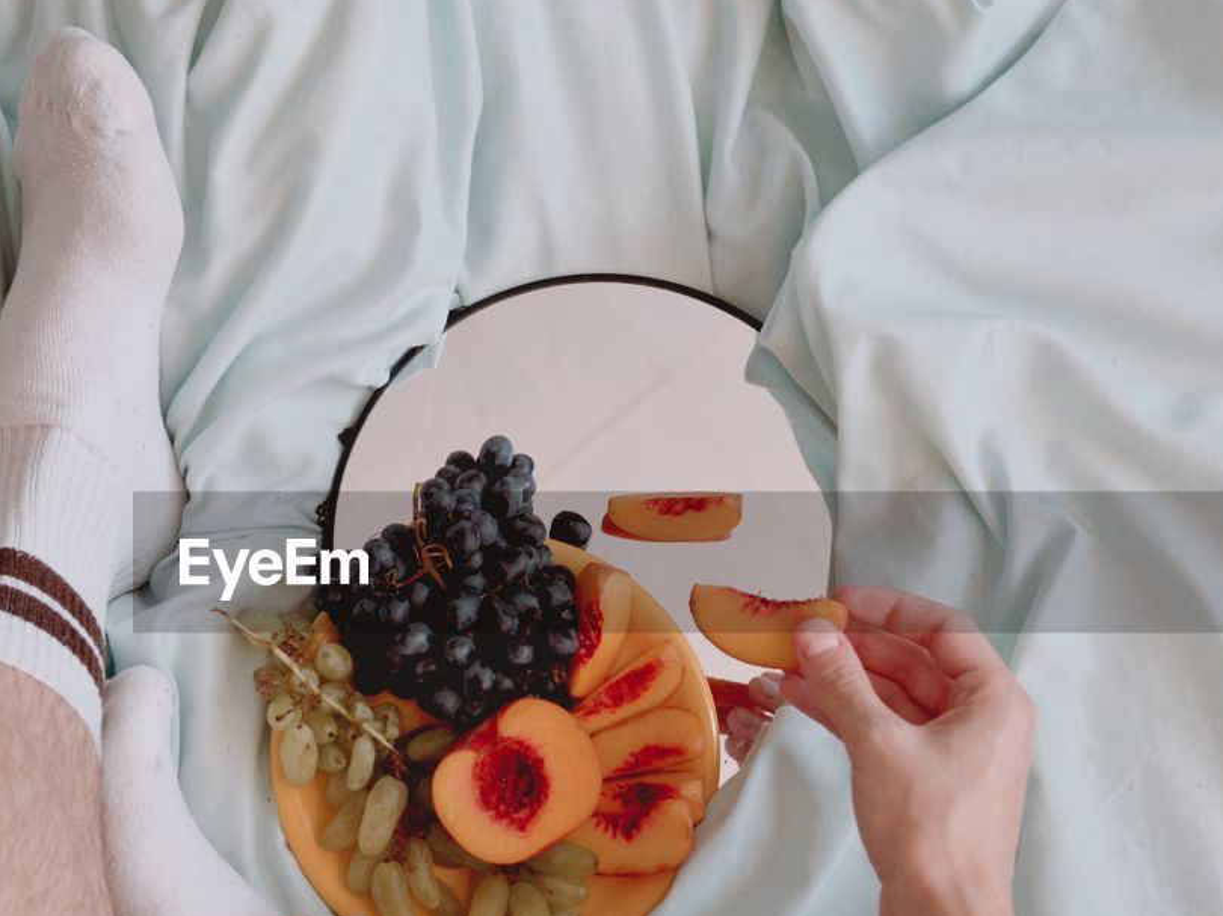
distance from camera to the white sock @ (x=73, y=382) in cm?

93

Can you estimate how far the plate of fruit @ (x=486, y=731) is from the peach slice @ (x=517, y=782) in cm?

3

What distance separates the striped sock cuff @ (x=23, y=628) from the camera in cm?

87

